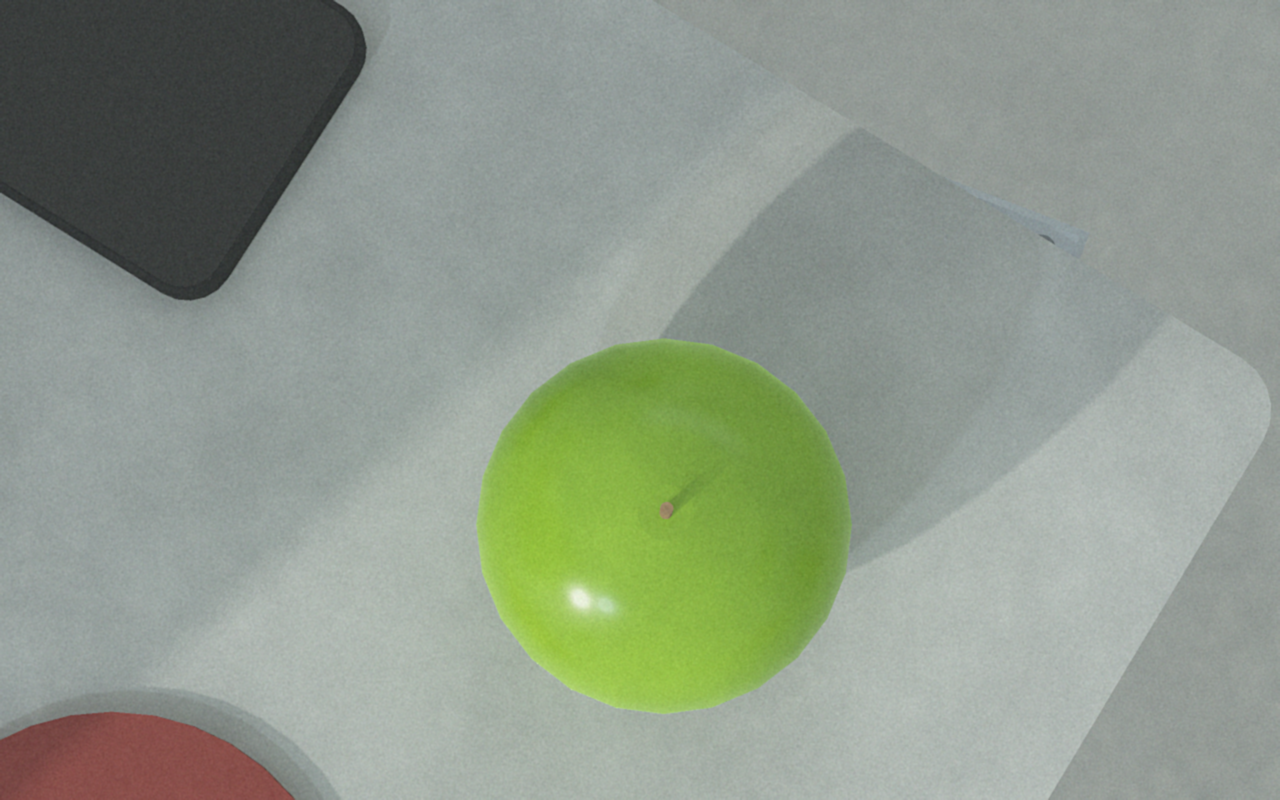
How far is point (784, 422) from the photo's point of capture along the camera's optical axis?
2.041 feet

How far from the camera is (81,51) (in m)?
0.680

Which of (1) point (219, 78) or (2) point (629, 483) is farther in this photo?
(1) point (219, 78)

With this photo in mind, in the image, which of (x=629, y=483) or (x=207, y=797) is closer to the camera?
(x=629, y=483)

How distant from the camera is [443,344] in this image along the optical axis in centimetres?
68.2

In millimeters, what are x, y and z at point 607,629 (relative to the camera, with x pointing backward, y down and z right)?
(-612, 45, -6)

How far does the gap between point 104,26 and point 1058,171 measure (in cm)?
71.3

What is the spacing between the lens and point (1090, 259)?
1326 millimetres

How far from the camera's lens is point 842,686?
67.4 centimetres

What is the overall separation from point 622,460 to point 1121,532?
12.7 centimetres

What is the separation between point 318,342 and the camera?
68.2 cm

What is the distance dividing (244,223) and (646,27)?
0.320 feet

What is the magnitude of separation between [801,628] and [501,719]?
0.081 metres

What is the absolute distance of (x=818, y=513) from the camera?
0.620m

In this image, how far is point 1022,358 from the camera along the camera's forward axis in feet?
2.237

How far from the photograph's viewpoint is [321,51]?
680 millimetres

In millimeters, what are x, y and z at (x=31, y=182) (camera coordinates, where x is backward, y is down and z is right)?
(-677, -47, -131)

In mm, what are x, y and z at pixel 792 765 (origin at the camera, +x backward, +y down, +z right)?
(-672, 78, 32)

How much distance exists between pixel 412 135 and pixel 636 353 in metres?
0.089

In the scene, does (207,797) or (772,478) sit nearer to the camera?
(772,478)

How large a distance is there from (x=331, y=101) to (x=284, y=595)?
0.107 meters
